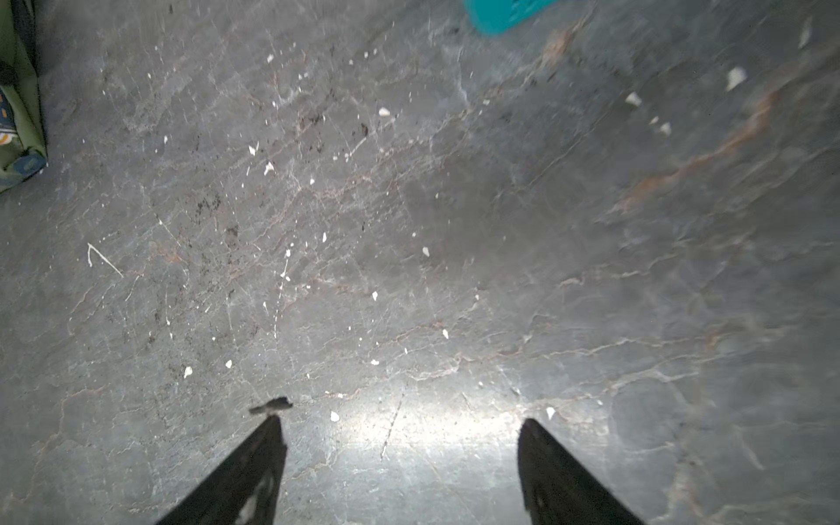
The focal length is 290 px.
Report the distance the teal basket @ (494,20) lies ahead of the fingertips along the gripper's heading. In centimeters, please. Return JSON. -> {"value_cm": 18.4}
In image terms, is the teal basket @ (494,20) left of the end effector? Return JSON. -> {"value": false}
